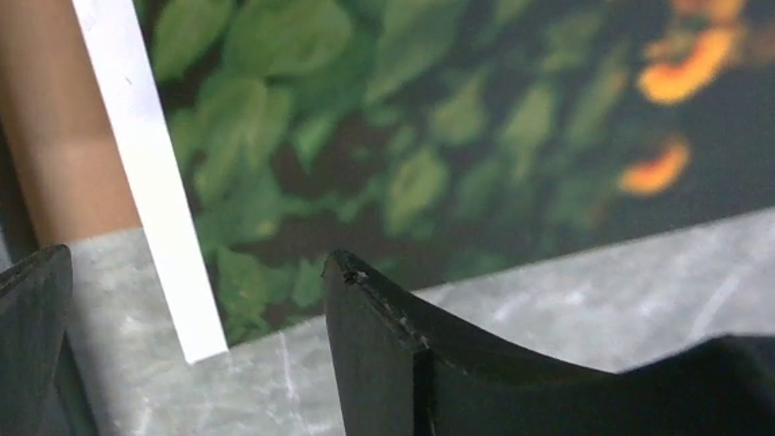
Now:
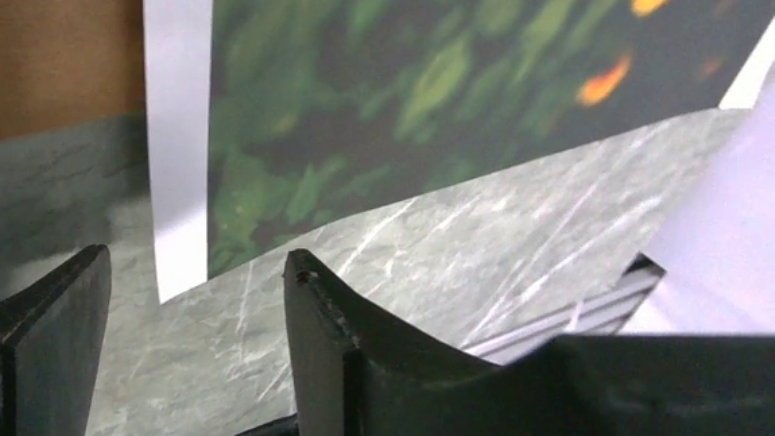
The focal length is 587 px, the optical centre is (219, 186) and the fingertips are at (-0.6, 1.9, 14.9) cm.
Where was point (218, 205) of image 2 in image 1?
[221, 289]
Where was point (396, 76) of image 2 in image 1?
[365, 185]
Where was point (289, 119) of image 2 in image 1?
[268, 225]
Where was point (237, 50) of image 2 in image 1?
[204, 179]
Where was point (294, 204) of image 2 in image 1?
[299, 291]
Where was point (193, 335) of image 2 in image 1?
[247, 399]
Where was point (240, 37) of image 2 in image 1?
[203, 171]
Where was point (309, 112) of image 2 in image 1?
[286, 219]
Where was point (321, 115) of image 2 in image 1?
[299, 220]
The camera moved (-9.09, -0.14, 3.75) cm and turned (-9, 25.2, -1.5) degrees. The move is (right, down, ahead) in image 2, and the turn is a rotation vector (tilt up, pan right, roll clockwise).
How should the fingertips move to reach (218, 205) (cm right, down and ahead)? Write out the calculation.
Same point in image 1: (221, 289)
Lens distortion: small
Without the rotation = (221, 289) rotated by (9, -25.2, 1.5) degrees = (-55, 196)
Shift in x = -55 - 218 = -273 px
Pixels from centre = -55 - 219 = -274 px
Depth = (focal length * move right - pixels from centre * move ahead) / shift = (587 * (-9.09) - (-274) * 3.75) / (-273) = (-5335.83 - (-1027.5)) / (-273) = -4308.33 / (-273) = 15.8 cm
Right of the camera = (x - centre x) * depth / focal length = (218 - 219) * 15.8 / 587 = 0.0 cm
Down from the camera = (y - centre y) * depth / focal length = (205 - 186) * 15.8 / 587 = 0.5 cm
Offset = (right, down, depth) - fingertips = (0.0, 0.5, 15.8) - (-0.6, 1.9, 14.9) = (0.6, -1.4, 0.9) cm
Between the fingers? no
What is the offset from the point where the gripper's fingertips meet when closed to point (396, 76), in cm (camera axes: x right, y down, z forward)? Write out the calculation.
Same point in image 1: (365, 185)
Lens distortion: small
Without the rotation = (365, 185) rotated by (9, -25.2, 1.5) degrees = (103, 91)
Shift in x = 103 - 396 = -293 px
Pixels from centre = 103 - 219 = -116 px
Depth = (focal length * move right - pixels from centre * move ahead) / shift = (587 * (-9.09) - (-116) * 3.75) / (-293) = (-5335.83 - (-435)) / (-293) = -4900.83 / (-293) = 16.7 cm
Right of the camera = (x - centre x) * depth / focal length = (396 - 219) * 16.7 / 587 = 5.0 cm
Down from the camera = (y - centre y) * depth / focal length = (76 - 186) * 16.7 / 587 = -3.1 cm
Offset = (right, down, depth) - fingertips = (5.0, -3.1, 16.7) - (-0.6, 1.9, 14.9) = (5.6, -5.0, 1.8) cm
Between the fingers? no
